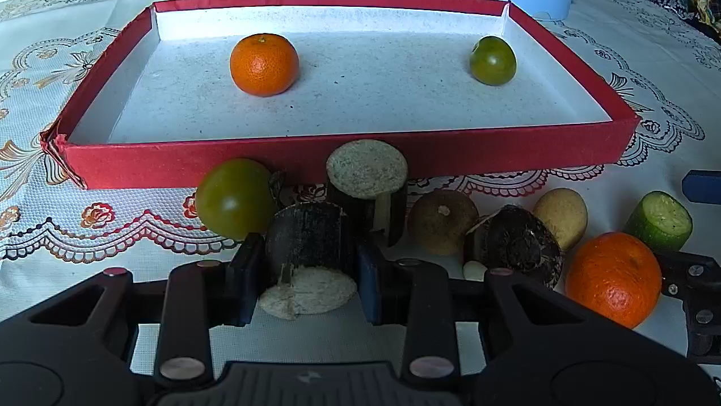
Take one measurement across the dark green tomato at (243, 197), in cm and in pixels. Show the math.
True size: about 3.1 cm
Endpoints: (195, 207), (270, 193)
Size in pixels = sqrt((270 - 195)^2 + (207 - 193)^2) = 76 px
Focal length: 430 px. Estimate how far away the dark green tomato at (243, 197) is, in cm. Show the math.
Distance from the camera = focal length * true size / size in pixels = 430 * 3.1 / 76 = 17.5 cm
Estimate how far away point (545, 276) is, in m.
0.136
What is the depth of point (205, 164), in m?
0.184
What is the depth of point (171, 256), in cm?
16.8
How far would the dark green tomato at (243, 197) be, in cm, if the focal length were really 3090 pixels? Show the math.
Distance from the camera = focal length * true size / size in pixels = 3090 * 3.1 / 76 = 126.0 cm
